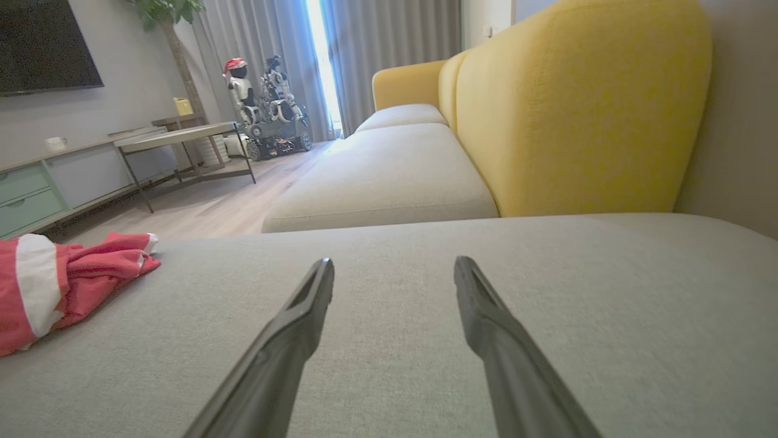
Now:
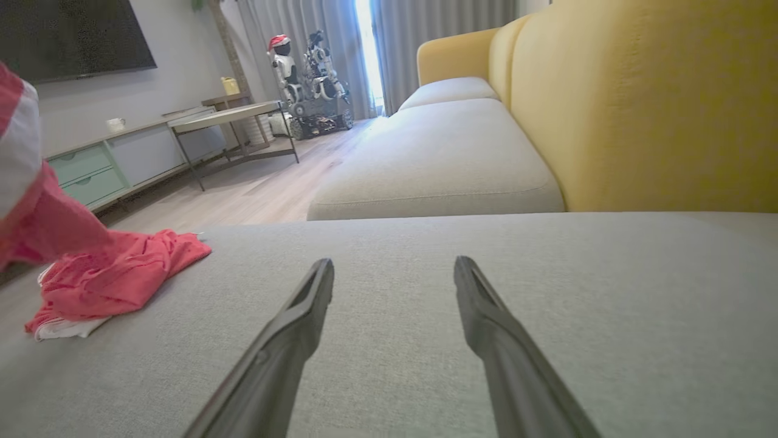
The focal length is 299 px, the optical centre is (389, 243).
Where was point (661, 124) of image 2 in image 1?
[567, 142]
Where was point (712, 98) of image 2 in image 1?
[605, 120]
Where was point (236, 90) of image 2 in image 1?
[189, 110]
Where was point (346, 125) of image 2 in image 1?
[305, 147]
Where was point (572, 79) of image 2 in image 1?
[498, 106]
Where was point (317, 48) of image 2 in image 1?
[274, 73]
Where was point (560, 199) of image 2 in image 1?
[494, 208]
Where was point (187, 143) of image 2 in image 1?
[135, 163]
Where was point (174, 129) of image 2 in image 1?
[121, 149]
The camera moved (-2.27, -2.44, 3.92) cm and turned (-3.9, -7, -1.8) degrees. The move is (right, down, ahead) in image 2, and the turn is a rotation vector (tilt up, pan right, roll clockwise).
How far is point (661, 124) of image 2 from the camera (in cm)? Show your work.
Same point in image 1: (567, 142)
Lens distortion: too large to triangulate
Depth ≈ 41.9 cm
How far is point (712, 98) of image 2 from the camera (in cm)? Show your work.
Same point in image 1: (605, 120)
Lens distortion: too large to triangulate
Depth ≈ 38.5 cm
